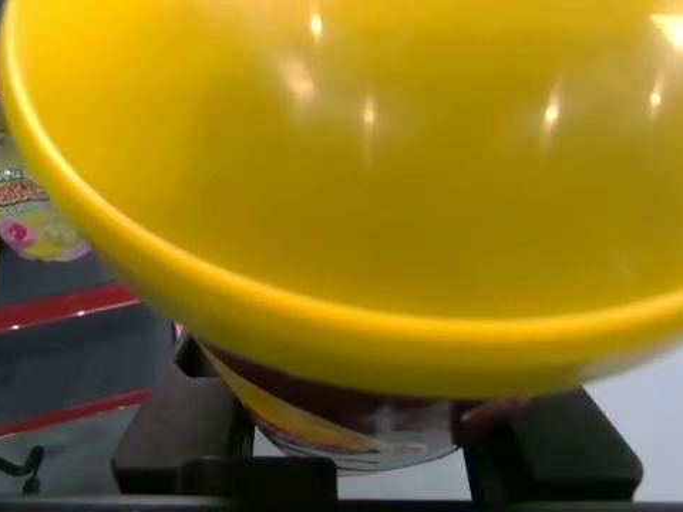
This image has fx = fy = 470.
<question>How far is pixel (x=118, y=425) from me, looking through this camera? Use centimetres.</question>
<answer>106.8 cm</answer>
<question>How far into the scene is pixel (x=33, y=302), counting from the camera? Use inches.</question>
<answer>25.6 in</answer>
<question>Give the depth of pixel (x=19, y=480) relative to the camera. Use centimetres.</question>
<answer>94.7 cm</answer>
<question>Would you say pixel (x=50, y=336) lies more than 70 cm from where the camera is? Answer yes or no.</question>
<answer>yes</answer>
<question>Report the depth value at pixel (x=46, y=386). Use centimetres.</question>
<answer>95.6 cm</answer>
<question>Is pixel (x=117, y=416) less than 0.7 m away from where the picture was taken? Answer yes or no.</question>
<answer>no</answer>
